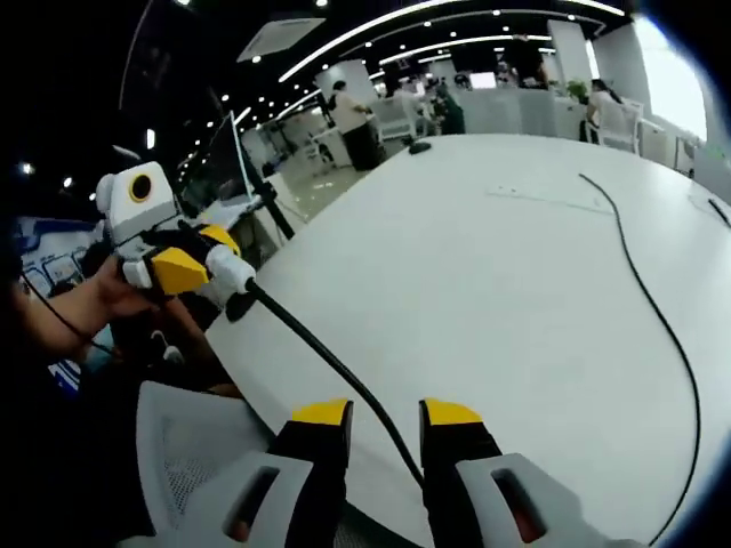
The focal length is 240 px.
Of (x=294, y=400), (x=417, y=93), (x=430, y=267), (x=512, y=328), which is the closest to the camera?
(x=512, y=328)

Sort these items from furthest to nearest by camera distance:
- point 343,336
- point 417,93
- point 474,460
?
point 417,93 → point 343,336 → point 474,460

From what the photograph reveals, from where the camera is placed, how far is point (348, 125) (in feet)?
9.645

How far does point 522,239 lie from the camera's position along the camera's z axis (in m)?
0.341

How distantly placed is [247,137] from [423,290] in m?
5.980

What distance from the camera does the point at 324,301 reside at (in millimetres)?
399

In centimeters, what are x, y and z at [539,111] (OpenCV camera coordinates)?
(69.9, -73.6, 65.0)

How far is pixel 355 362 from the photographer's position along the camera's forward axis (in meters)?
0.294

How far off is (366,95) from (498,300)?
5923 millimetres

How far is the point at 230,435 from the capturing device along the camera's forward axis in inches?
8.55

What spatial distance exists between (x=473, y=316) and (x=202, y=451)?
14.26 inches

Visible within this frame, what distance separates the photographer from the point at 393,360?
278 millimetres

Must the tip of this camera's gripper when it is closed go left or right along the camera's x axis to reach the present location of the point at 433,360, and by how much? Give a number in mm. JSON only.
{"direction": "right", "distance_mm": 61}

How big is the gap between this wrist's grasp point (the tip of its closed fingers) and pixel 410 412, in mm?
127

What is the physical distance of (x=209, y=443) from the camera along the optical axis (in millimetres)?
182

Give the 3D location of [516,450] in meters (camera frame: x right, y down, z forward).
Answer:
(0.130, 0.154, 0.154)

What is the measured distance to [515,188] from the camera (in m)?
0.453

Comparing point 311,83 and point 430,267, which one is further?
point 311,83

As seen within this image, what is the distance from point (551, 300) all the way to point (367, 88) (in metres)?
6.047

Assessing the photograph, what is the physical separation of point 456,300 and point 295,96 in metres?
6.392

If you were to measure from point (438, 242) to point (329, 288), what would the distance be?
0.207m

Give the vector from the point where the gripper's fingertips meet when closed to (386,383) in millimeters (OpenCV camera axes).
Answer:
(8, 52, 134)

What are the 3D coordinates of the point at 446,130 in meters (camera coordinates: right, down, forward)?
(0.723, -1.577, 2.060)

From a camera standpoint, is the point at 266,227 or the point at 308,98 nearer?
the point at 266,227

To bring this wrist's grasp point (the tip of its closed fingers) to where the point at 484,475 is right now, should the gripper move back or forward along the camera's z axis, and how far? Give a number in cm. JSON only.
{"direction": "back", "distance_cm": 8.2}

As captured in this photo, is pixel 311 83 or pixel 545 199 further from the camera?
pixel 311 83

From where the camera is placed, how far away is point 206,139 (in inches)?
141.97
